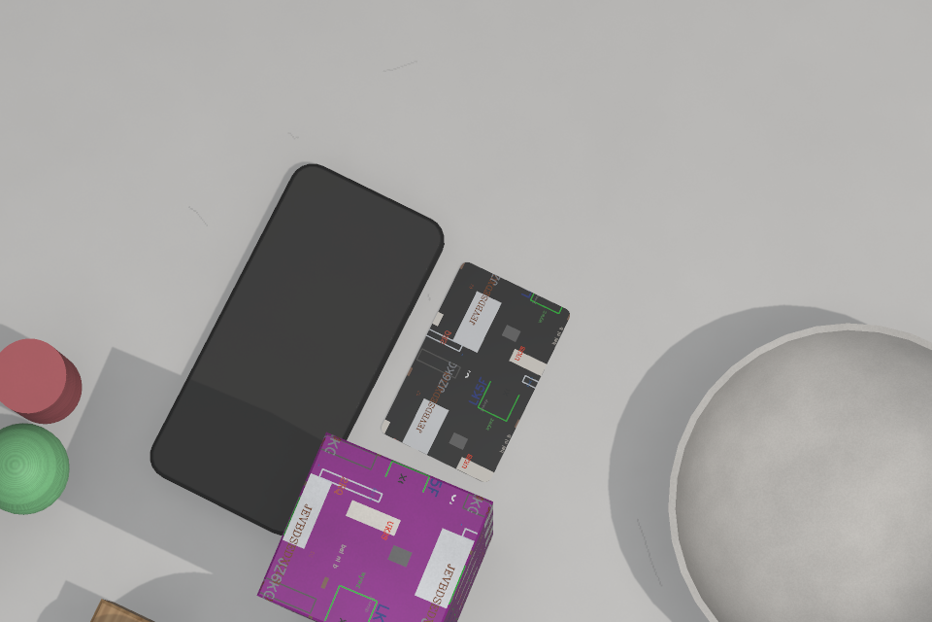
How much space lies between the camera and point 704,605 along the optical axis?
106.0cm

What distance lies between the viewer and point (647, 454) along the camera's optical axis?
1.12 m

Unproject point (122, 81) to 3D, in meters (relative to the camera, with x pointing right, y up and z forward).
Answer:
(-0.156, 0.104, 1.148)

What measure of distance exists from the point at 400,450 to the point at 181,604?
0.12 metres

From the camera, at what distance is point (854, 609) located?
1.10m

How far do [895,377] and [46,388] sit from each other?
368mm

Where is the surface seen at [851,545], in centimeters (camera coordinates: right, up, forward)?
(16.9, -10.3, 110.8)

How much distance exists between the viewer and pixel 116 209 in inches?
44.83

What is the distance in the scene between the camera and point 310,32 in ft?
3.77

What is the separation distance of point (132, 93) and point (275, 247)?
0.324ft

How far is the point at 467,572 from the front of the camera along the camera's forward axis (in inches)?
38.11

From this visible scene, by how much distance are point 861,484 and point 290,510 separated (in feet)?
0.82

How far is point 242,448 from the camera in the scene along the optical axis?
111.3 cm

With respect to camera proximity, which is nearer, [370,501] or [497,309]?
[370,501]

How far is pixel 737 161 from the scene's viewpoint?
1139 millimetres

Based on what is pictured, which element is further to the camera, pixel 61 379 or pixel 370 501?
pixel 61 379

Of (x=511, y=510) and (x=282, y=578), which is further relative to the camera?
(x=511, y=510)
